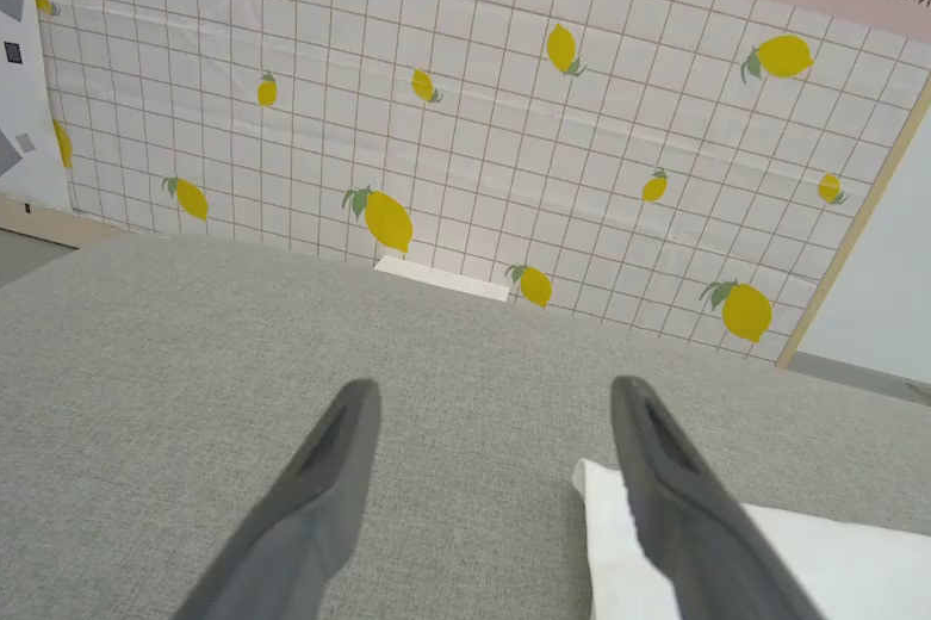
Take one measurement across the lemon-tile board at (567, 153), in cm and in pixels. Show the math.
Physical size ≈ 125.4 cm
Opposite edges: (70, 153), (888, 153)
Apparent size = 888 − 70 = 818 px
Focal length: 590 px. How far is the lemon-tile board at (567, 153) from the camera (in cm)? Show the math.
Distance from the camera = focal length × physical size ÷ apparent size = 590 × 125.4 ÷ 818 = 90.4 cm
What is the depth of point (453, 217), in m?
0.928
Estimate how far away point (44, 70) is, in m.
0.903
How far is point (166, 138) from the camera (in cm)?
93.7
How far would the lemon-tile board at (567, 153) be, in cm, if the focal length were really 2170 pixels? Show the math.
Distance from the camera = focal length × physical size ÷ apparent size = 2170 × 125.4 ÷ 818 = 332.7 cm
